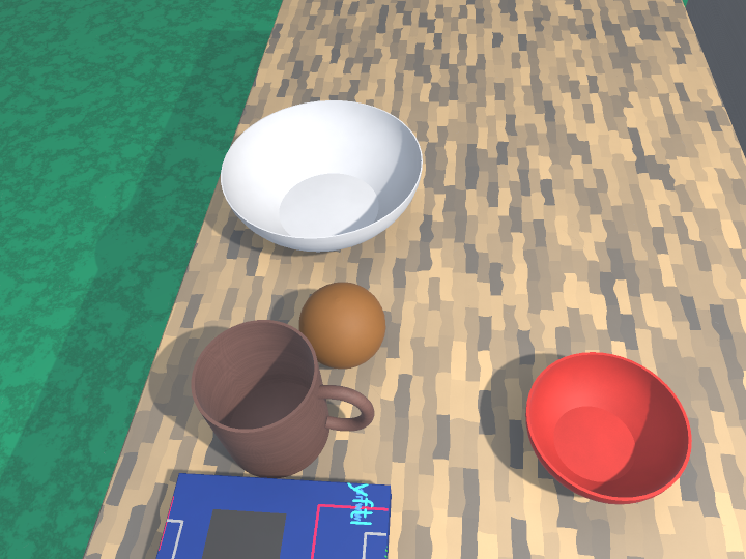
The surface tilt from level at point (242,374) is 89°.
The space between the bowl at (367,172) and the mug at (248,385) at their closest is 0.105 m.
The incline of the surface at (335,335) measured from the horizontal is 47°.
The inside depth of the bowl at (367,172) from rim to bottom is 0.063 m.
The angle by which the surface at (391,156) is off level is 51°.
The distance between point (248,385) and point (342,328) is 0.100 m.
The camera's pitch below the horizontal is 52°.
